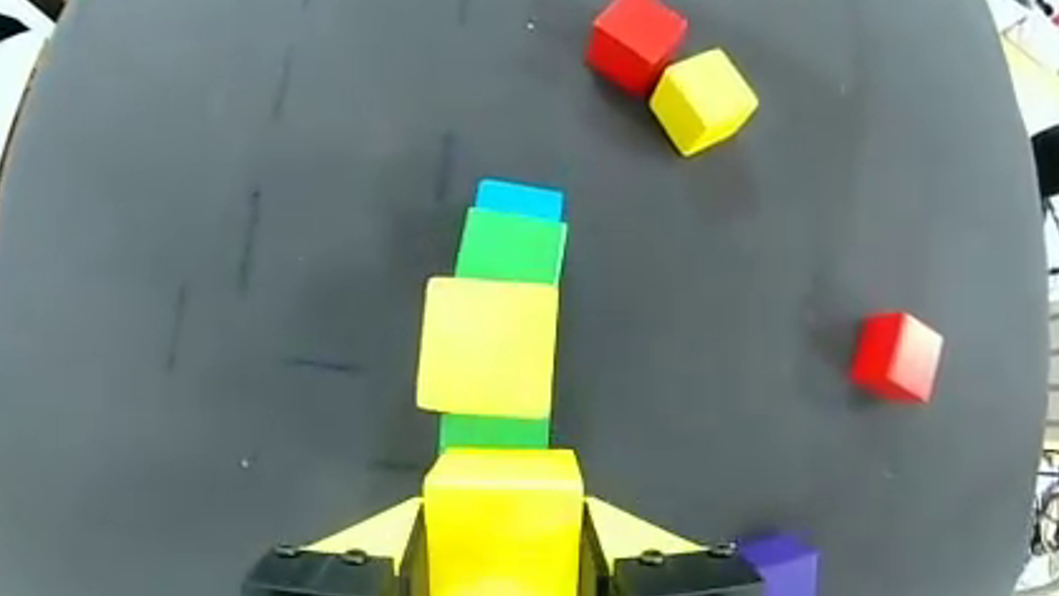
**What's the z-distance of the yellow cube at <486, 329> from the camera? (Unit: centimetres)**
11.9 cm

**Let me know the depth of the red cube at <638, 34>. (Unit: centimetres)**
19.3 cm

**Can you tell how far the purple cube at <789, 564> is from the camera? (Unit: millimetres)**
165 mm

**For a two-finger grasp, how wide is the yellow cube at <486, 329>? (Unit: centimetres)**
2.9 cm

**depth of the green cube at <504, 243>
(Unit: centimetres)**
15.2 cm

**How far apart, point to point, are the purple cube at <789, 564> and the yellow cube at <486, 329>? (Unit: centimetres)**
15.5 cm

